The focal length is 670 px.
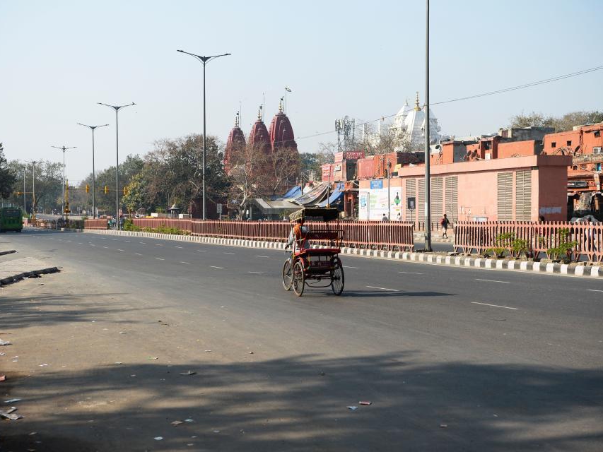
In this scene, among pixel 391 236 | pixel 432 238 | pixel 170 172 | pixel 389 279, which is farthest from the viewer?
pixel 170 172

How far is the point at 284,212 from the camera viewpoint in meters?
67.4

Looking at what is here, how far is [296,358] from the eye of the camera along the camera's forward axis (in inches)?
290

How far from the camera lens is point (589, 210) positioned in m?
39.3

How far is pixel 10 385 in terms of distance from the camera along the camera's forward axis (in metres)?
6.49

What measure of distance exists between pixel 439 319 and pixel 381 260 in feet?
51.9

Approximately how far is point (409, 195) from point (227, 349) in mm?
36892

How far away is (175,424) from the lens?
508cm

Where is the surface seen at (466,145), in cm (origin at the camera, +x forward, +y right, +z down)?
(5294, 1300, -631)

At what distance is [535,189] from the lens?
114 feet

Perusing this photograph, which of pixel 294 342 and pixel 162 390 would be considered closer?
pixel 162 390

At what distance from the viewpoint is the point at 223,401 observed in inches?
224

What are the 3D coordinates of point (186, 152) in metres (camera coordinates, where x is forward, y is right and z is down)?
(74.81, -12.72, -8.20)

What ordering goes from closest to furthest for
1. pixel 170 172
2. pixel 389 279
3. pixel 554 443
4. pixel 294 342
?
pixel 554 443
pixel 294 342
pixel 389 279
pixel 170 172

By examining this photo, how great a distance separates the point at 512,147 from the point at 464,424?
1805 inches

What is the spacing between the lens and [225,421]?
511cm

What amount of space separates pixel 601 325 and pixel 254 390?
547 cm

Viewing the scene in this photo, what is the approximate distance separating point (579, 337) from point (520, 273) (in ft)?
37.4

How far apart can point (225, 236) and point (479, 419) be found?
40.5 meters

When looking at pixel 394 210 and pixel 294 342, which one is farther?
pixel 394 210

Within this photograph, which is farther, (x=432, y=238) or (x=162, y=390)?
(x=432, y=238)

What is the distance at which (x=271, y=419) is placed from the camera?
514cm

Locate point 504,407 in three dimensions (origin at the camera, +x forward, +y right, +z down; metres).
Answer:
(5.36, 1.62, 1.44)
